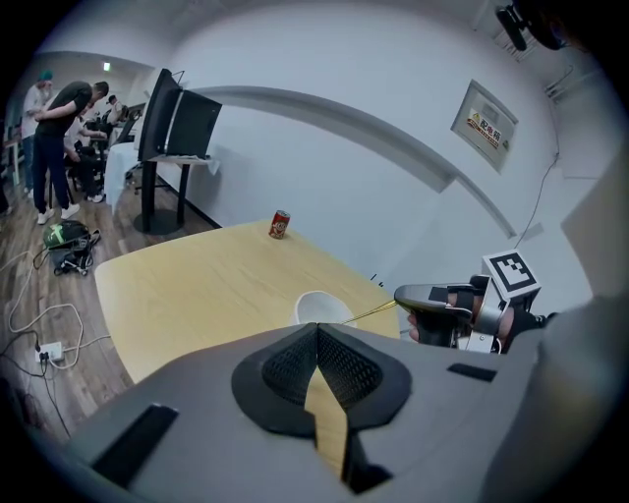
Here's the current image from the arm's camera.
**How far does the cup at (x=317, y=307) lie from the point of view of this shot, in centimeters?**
24.2 cm

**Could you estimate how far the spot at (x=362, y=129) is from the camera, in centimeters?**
83.2 cm

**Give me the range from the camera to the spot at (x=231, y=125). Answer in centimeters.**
106.6 cm

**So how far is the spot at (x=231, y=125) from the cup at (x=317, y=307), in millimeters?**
1743 mm

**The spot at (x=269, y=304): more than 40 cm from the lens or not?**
no

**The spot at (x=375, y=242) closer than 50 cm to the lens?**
no

